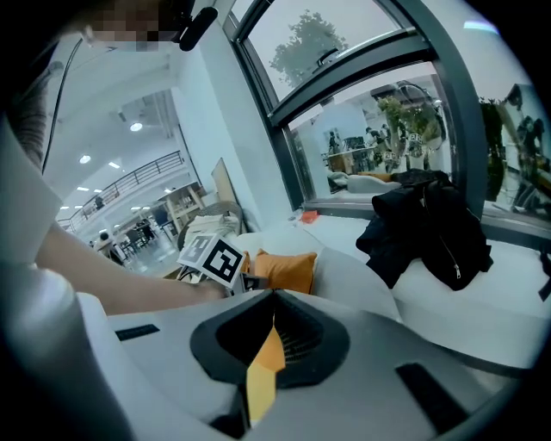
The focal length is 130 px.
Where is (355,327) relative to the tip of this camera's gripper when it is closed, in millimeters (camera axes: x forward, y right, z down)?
(-60, 46, -3)

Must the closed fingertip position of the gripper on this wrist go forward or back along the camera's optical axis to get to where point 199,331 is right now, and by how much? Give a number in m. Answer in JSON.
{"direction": "back", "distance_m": 0.064}

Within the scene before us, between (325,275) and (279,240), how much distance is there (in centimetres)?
20.5

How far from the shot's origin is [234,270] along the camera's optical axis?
0.641ft

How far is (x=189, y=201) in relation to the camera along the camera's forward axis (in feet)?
5.780

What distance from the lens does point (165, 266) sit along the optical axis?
4.512 ft

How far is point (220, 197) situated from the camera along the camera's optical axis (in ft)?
4.978

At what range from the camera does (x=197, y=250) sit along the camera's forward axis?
0.180 m

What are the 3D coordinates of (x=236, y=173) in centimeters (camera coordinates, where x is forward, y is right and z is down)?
(80.4, -25.9, -33.3)

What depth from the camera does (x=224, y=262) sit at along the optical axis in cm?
18.7

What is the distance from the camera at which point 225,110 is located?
580 mm

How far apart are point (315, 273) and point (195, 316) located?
1.191ft

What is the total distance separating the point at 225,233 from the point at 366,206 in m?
0.783

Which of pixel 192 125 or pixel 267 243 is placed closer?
pixel 267 243

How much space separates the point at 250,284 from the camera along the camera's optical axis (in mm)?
243

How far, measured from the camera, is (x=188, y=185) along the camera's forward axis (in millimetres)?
1517

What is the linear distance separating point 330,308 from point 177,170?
7.291 meters

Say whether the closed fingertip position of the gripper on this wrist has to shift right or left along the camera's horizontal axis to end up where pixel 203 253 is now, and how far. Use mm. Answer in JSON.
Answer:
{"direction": "left", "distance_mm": 96}

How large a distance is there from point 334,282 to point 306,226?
443mm

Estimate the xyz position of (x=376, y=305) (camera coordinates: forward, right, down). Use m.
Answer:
(0.223, 0.231, 0.186)

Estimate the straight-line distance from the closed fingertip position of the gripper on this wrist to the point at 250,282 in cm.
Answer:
15.8

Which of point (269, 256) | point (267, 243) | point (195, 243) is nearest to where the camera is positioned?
point (195, 243)

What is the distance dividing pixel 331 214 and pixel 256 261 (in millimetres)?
541

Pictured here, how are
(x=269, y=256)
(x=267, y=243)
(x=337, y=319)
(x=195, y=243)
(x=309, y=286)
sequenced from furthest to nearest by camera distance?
(x=267, y=243) > (x=269, y=256) > (x=309, y=286) > (x=195, y=243) > (x=337, y=319)

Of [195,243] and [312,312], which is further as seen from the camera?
[195,243]

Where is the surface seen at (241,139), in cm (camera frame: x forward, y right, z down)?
(66.5, -19.8, -48.9)

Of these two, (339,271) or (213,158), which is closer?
(339,271)
